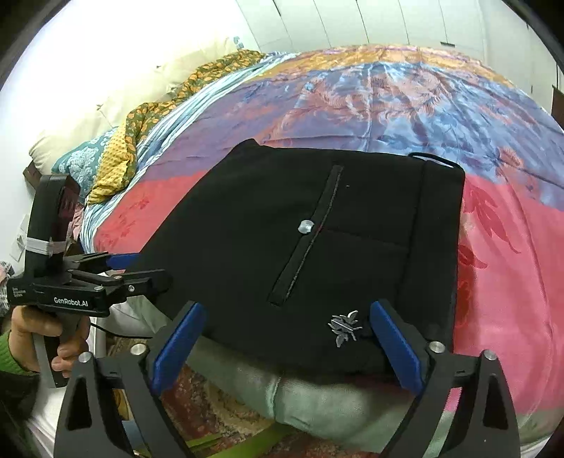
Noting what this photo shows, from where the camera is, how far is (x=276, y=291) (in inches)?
5.20

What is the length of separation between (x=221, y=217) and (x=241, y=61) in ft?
4.73

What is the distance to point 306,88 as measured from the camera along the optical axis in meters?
0.49

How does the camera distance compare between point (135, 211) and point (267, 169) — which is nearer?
point (267, 169)

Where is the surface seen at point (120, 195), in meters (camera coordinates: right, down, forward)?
(-0.542, -0.153, 0.550)

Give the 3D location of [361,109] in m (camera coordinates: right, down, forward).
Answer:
(0.144, -0.248, 0.333)

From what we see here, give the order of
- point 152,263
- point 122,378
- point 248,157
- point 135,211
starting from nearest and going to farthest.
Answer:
point 122,378 → point 152,263 → point 248,157 → point 135,211

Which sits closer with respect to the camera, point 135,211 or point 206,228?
point 206,228

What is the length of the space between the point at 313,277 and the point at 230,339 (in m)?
0.06

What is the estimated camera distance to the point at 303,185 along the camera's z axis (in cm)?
17.9

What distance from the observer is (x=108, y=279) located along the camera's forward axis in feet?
0.39

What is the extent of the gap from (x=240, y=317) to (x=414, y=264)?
0.11 metres

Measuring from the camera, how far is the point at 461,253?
13.5 centimetres

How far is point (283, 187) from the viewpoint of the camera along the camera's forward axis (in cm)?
18.5

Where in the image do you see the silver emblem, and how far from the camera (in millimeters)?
(344,328), 107 millimeters

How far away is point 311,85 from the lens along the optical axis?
50.4 centimetres

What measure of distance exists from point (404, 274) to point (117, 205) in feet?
2.27

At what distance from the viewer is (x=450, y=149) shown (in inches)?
8.25
